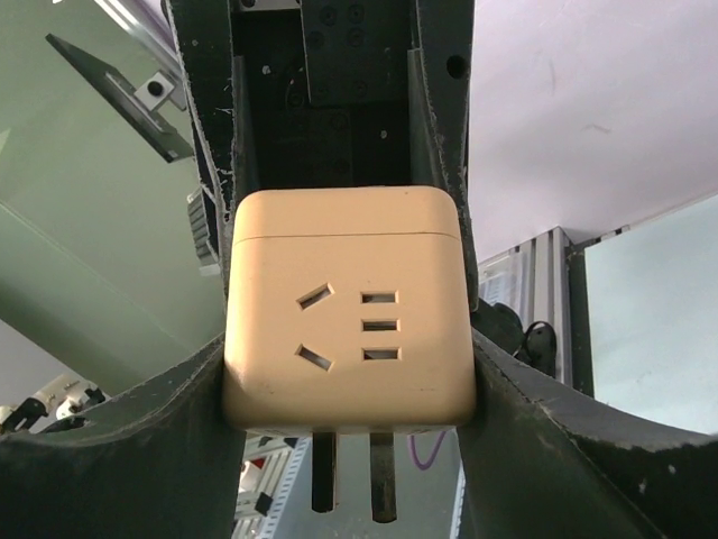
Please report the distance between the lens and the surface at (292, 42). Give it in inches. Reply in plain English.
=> 7.0 inches.
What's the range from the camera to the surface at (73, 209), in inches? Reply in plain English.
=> 61.1 inches, roughly.
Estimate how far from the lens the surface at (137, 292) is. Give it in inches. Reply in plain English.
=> The camera is 67.9 inches from the surface at (137, 292).
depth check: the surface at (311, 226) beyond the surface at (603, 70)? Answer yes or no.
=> no
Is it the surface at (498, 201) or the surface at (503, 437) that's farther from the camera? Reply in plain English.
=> The farther one is the surface at (498, 201).
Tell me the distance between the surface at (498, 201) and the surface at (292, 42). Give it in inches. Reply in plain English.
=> Close to 25.2 inches.
